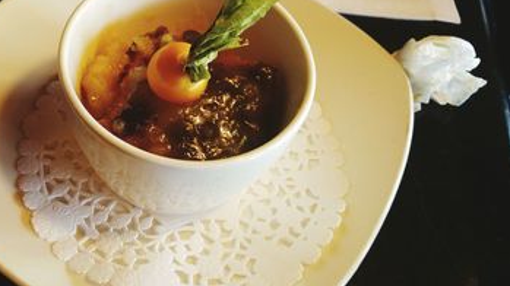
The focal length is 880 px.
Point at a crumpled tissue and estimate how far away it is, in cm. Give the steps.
Position in the image: (440, 69)
Edge pixels: (396, 51), (481, 86)
Apparent size = sqrt((481 - 396)^2 + (86 - 51)^2) = 92 px
True size: about 4.0 cm
Distance from the camera = focal length * true size / apparent size = 880 * 4.0 / 92 = 38.3 cm
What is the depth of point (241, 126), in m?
0.323
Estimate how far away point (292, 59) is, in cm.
32.2
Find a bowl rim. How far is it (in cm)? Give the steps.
Position in the image: (155, 156)
Edge pixels: (59, 48), (307, 113)
Apparent size = sqrt((307 - 59)^2 + (113 - 48)^2) = 256 px
True size: about 8.5 cm
Distance from the camera = focal length * true size / apparent size = 880 * 8.5 / 256 = 29.2 cm
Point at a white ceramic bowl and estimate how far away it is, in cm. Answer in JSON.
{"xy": [167, 172], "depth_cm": 28.8}
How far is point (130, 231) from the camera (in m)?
0.321
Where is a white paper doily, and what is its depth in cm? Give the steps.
Position in the image: (195, 247)
Edge pixels: (22, 200), (332, 235)
Apparent size = sqrt((332 - 22)^2 + (235 - 200)^2) = 312 px
True size: about 11.3 cm
Distance from the camera = focal length * true size / apparent size = 880 * 11.3 / 312 = 31.9 cm
